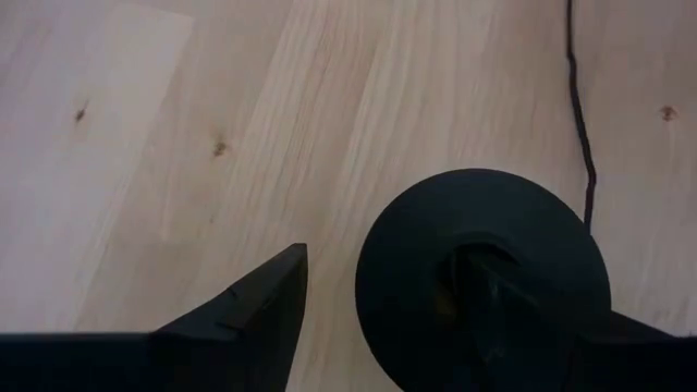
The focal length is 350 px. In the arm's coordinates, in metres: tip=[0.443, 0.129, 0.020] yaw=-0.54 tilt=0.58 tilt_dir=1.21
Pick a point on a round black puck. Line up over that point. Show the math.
Round black puck: pixel (468, 207)
Spot straight below the gripper: (383, 259)
Offset right in the picture ≈ 0.025 m
Offset up in the picture ≈ 0.014 m
Picture right, in the arm's axes = (cos(yaw), sin(yaw)) = (cos(-0.54), sin(-0.54)) = (0.858, -0.514)
Picture up, in the arm's axes = (-sin(yaw), cos(yaw)) = (0.514, 0.858)
Move = offset right × picture right + offset up × picture up = 0.025 × (0.858, -0.514) + 0.014 × (0.514, 0.858) = (0.029, -0.001) m
New position = tip + move = (0.443, 0.129) + (0.029, -0.001) = (0.472, 0.128) m
Length of the move = √(0.029² + (-0.001)²) = 0.029 m
Already lined up (within 0.02 m)? 0.029 ≥ 0.02, so no
